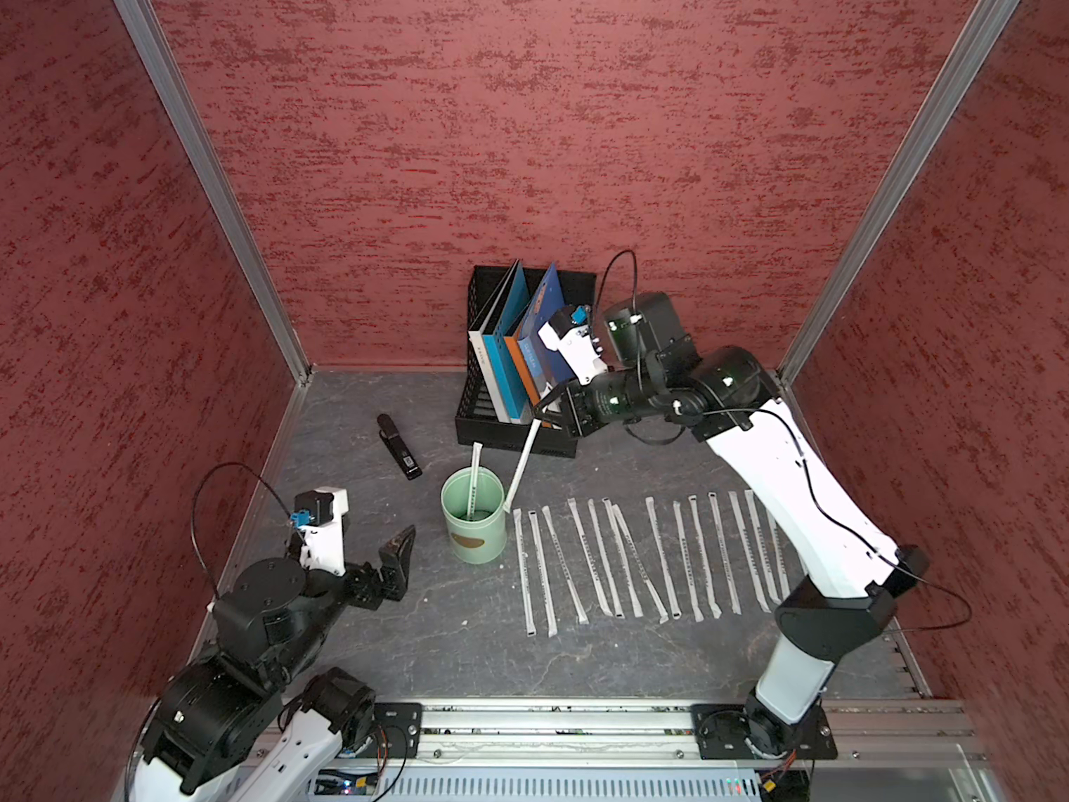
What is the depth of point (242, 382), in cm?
102.0
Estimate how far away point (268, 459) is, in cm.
112.7
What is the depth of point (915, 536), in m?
0.867
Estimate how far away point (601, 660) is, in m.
0.825
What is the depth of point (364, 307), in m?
1.132
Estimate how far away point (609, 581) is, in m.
0.904
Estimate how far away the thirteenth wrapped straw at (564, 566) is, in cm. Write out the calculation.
Real size ≈ 23.0 cm
Edges: (544, 506), (585, 625)
Size in pixels = √((585 - 544)² + (625 - 506)²) = 126 px
Focal length ≈ 510 px
Distance = focal length · real size / size in pixels = 510 · 23.0 / 126 = 93.1 cm
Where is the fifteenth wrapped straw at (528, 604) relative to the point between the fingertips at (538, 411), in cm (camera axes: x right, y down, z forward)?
-1.1, 33.0, 20.8
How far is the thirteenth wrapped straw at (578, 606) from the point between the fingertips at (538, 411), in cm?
39.6
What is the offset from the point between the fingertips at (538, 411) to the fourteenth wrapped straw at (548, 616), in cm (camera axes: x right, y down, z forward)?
2.4, 34.5, 19.1
